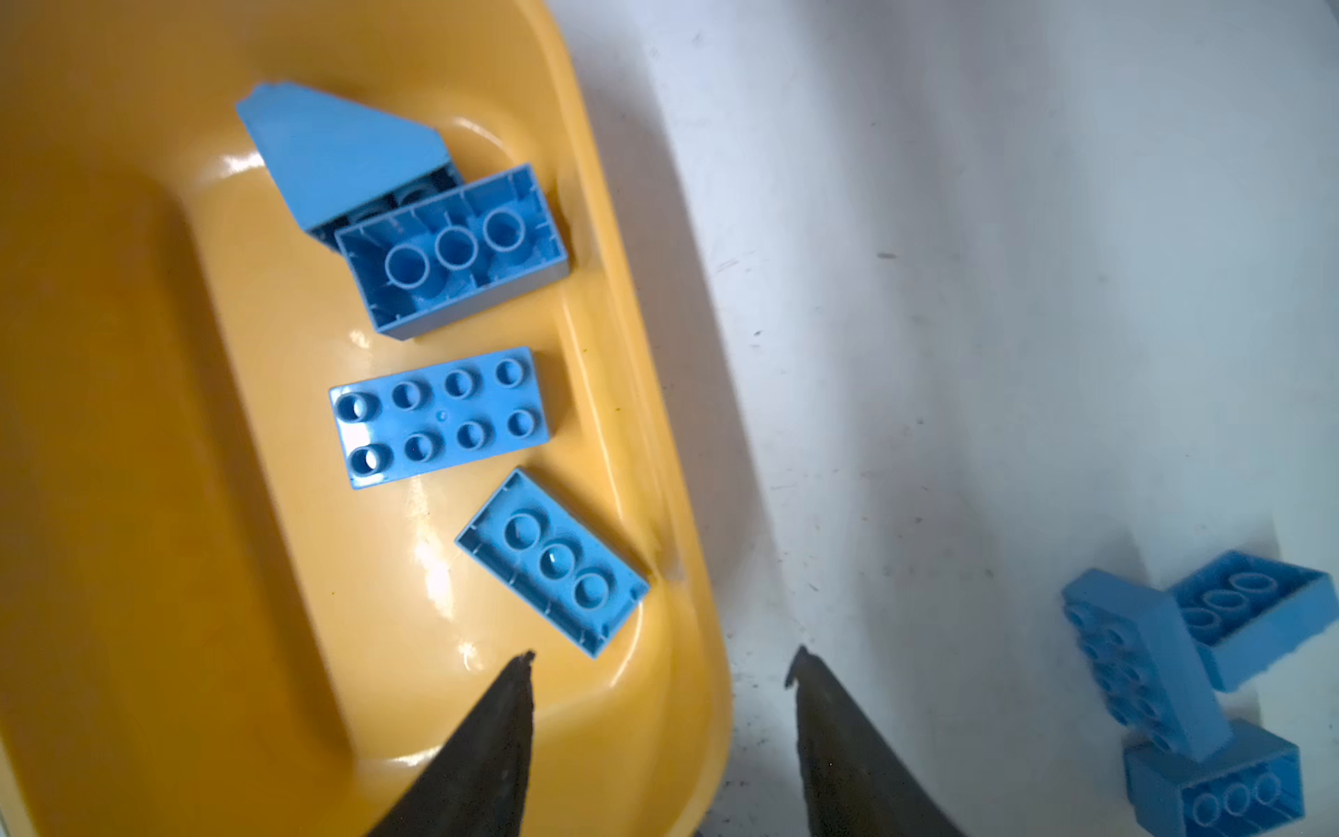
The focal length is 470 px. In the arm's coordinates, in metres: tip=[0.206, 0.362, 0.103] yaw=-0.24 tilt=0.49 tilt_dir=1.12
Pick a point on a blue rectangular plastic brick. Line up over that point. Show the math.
Blue rectangular plastic brick: at (527, 538)
Where the gripper would land: (636, 551)
Gap right in the picture ~ -0.040 m
Gap up in the picture ~ 0.008 m
Picture right, in the arm's axes = (cos(yaw), sin(yaw)) = (cos(-0.24), sin(-0.24)) = (0.971, -0.238)
Picture up, in the arm's axes = (-sin(yaw), cos(yaw)) = (0.238, 0.971)
Move = gap right * picture right + gap up * picture up = -0.040 * (0.971, -0.238) + 0.008 * (0.238, 0.971) = (-0.037, 0.017) m
Target = tip + move = (0.206, 0.362) + (-0.037, 0.017) = (0.169, 0.379) m
Length of the move = sqrt((-0.037)**2 + 0.017**2) = 0.041 m
Lined up before the move (within 0.02 m)? 0.041 >= 0.02, so no
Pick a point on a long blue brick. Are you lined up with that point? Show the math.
Long blue brick: at (1188, 797)
Where the gripper would land: (636, 551)
Gap right in the picture ~ 0.237 m
Gap up in the picture ~ -0.105 m
Picture right, in the arm's axes = (cos(yaw), sin(yaw)) = (cos(-0.24), sin(-0.24)) = (0.971, -0.238)
Picture up, in the arm's axes = (-sin(yaw), cos(yaw)) = (0.238, 0.971)
Move = gap right * picture right + gap up * picture up = 0.237 * (0.971, -0.238) + (-0.105) * (0.238, 0.971) = (0.205, -0.158) m
Target = tip + move = (0.206, 0.362) + (0.205, -0.158) = (0.411, 0.204) m
Length of the move = sqrt(0.205**2 + (-0.158)**2) = 0.259 m
Lined up (within 0.02 m)? 0.259 >= 0.02, so no
